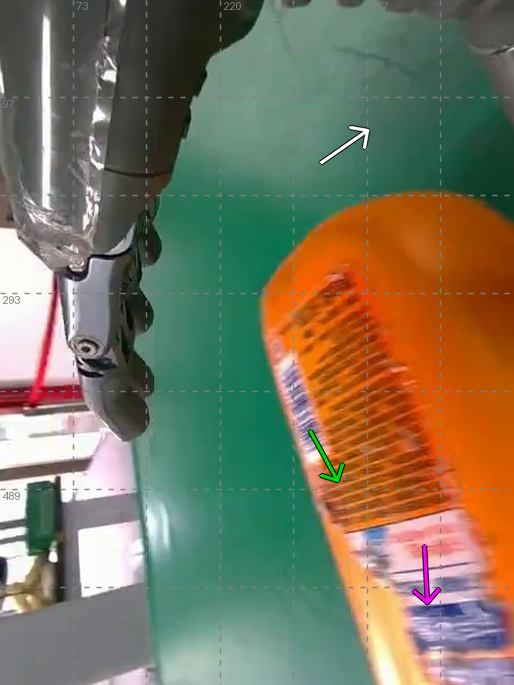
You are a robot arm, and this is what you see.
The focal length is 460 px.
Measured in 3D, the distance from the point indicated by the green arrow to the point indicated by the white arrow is 0.154 m.
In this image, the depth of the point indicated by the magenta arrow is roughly 0.113 m.
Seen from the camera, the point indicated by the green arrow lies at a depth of 0.135 m.
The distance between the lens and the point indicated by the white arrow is 0.204 m.
